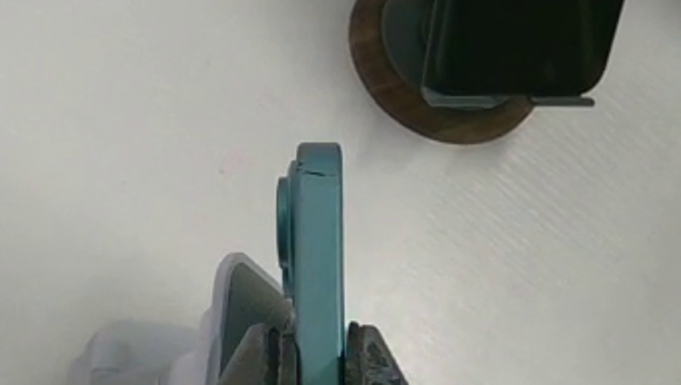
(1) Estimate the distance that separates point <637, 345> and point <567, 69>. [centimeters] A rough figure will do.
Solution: 13 centimeters
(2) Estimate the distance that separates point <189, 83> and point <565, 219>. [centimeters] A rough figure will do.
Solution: 17 centimeters
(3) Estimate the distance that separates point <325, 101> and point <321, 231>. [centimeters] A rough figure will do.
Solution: 25 centimeters
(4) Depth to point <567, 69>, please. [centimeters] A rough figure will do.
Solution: 34 centimeters
